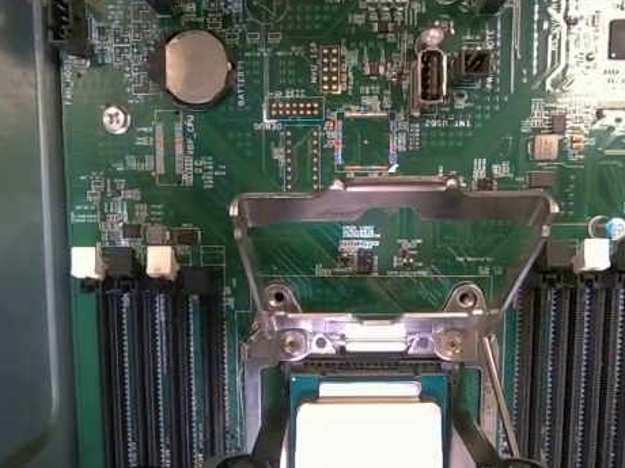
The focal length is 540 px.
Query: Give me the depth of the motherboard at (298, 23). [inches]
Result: 6.1in.
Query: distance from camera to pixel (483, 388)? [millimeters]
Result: 153mm.
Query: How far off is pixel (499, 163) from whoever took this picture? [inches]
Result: 6.1in.
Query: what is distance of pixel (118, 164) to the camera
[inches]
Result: 6.2in.
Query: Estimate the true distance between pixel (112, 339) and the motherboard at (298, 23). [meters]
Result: 0.106m.
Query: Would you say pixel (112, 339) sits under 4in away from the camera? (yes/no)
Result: No.
